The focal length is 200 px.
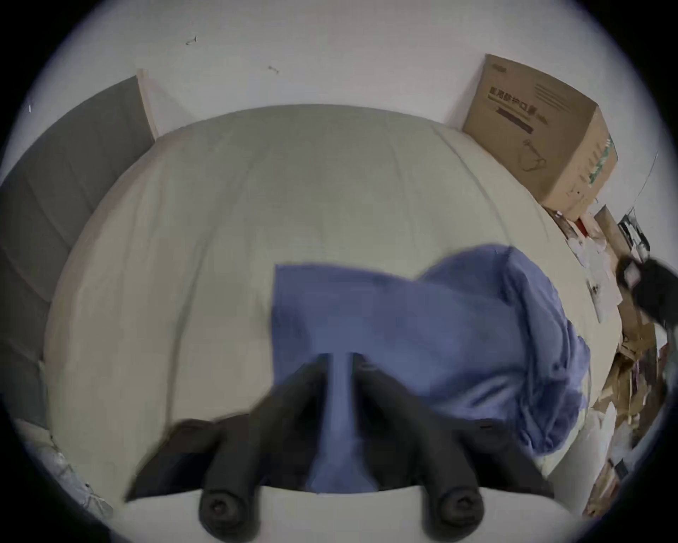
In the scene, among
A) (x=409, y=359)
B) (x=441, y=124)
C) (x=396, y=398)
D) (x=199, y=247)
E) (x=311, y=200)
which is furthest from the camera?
(x=441, y=124)

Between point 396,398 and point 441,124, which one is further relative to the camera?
point 441,124

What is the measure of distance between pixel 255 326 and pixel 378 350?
118 mm

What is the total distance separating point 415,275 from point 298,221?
0.518 ft

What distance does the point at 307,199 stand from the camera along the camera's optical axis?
27.3 centimetres

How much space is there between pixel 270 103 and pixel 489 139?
3.101 ft

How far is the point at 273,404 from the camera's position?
0.062 metres

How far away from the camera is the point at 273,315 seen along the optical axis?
184 millimetres

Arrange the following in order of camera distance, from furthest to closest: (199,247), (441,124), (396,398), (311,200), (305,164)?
(441,124)
(305,164)
(311,200)
(199,247)
(396,398)

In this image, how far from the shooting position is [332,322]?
185 mm

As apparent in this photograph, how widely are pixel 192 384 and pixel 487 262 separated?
387mm

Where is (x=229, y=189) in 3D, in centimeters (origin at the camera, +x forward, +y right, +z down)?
(27.7, -17.8, -13.4)

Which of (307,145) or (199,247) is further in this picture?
(307,145)

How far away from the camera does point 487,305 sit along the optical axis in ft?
0.681

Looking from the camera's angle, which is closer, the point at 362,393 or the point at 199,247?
the point at 362,393

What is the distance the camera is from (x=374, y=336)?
0.596ft

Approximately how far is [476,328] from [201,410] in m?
0.299

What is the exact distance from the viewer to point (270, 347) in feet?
0.552

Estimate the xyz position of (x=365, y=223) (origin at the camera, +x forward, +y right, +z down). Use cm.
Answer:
(25.6, 3.4, -6.3)

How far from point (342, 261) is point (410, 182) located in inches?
8.82

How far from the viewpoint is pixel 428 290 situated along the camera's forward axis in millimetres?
210

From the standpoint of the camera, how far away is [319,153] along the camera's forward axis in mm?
352

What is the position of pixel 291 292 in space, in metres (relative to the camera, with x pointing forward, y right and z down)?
(0.197, -0.047, 0.021)
